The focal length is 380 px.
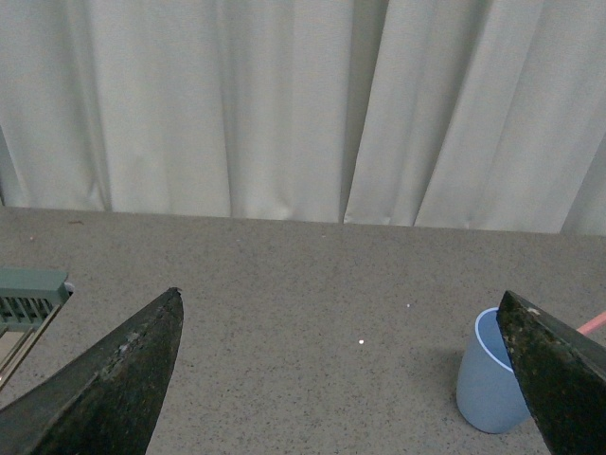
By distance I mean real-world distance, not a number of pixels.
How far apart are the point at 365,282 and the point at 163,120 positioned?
1.267ft

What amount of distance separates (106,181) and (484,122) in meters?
0.61

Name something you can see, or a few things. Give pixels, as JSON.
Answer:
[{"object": "blue cup", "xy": [488, 379]}]

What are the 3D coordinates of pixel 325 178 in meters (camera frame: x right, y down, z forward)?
(0.037, -0.090, 0.624)

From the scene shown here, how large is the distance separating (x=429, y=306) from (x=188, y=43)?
48.3cm

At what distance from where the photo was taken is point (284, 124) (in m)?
0.58

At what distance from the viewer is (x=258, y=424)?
0.35 metres

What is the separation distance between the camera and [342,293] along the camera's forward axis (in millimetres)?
516

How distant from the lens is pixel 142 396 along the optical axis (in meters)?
0.08

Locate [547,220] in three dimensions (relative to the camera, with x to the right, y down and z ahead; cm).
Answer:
(43.0, -2.2, 65.7)

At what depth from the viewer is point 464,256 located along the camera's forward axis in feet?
1.99

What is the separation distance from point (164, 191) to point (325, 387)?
42.5cm

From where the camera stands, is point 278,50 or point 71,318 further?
point 278,50

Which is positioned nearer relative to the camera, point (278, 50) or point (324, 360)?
point (324, 360)

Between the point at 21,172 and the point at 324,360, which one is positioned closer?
the point at 324,360

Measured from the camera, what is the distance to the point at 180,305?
0.10 m

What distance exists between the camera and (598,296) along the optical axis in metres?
0.54

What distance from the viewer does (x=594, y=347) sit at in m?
0.08
